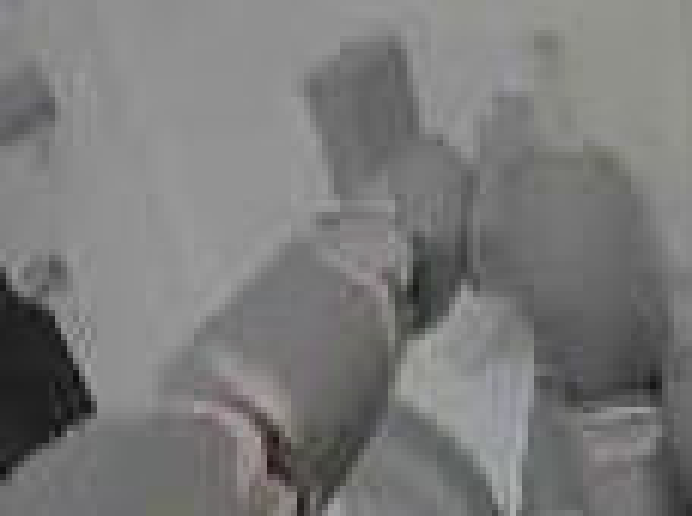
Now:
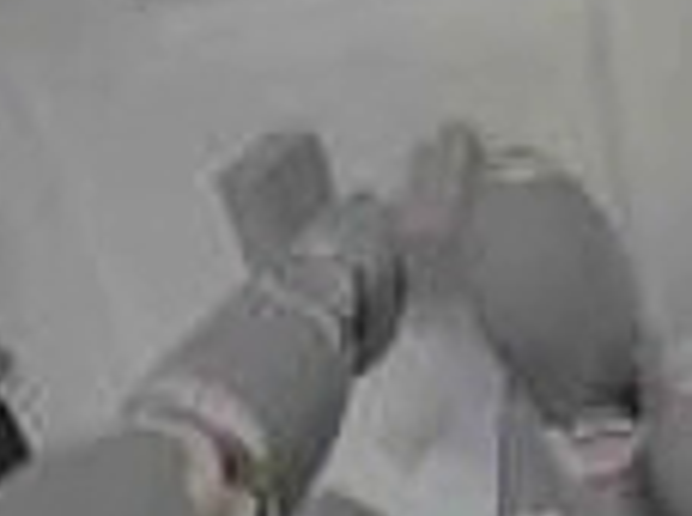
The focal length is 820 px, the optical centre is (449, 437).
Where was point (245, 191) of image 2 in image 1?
[327, 98]
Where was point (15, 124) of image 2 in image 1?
[85, 31]
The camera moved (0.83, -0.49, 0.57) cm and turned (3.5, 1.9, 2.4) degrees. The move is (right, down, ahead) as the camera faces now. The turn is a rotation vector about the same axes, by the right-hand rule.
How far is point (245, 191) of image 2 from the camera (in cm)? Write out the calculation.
Same point in image 1: (327, 98)
Lens distortion: too large to triangulate
Estimated depth ≈ 14.0 cm
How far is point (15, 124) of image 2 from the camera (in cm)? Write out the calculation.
Same point in image 1: (85, 31)
Lens distortion: too large to triangulate
Estimated depth ≈ 21.3 cm
